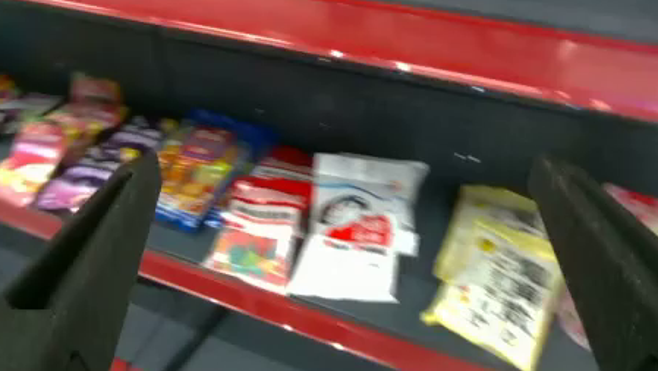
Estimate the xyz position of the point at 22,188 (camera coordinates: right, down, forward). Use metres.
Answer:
(-0.506, 0.005, 0.773)

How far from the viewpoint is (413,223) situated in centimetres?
73.8

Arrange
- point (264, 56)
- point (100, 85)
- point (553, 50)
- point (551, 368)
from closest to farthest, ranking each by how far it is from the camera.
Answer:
point (553, 50)
point (551, 368)
point (264, 56)
point (100, 85)

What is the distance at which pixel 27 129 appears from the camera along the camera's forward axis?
83.7 cm

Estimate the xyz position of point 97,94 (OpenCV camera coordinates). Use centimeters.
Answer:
(-47.2, -18.5, 96.2)

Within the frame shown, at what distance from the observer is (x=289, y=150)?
855mm

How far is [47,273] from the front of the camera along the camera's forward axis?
3.31 inches

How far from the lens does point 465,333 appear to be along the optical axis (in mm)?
597

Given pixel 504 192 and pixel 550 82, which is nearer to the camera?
pixel 550 82

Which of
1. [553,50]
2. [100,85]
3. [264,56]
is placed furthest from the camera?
[100,85]

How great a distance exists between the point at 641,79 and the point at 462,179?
1.681ft

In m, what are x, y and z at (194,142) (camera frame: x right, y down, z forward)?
(-0.228, -0.071, 0.810)

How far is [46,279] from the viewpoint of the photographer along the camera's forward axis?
3.29 inches

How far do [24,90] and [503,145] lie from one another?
0.99 meters

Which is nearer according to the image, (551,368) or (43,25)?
(551,368)

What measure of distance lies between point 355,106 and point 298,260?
265mm

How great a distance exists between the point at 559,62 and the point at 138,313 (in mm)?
1020

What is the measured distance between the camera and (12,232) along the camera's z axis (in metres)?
1.20

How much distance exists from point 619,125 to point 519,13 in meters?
0.43

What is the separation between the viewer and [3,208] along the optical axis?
77.6 cm

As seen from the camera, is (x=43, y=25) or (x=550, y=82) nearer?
(x=550, y=82)

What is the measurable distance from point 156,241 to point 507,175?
1.795ft

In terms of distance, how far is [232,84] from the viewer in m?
0.83
